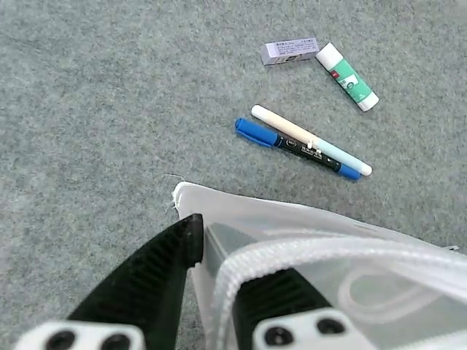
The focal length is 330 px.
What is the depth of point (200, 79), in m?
0.281
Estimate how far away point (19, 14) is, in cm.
24.4
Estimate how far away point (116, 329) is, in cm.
7.5
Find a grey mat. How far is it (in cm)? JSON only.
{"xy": [88, 87], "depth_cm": 25.4}
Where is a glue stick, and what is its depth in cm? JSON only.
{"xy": [346, 76], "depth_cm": 31.4}
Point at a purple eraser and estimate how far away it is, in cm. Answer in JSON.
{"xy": [290, 51], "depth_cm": 30.3}
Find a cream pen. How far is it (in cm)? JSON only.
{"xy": [311, 141], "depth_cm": 29.8}
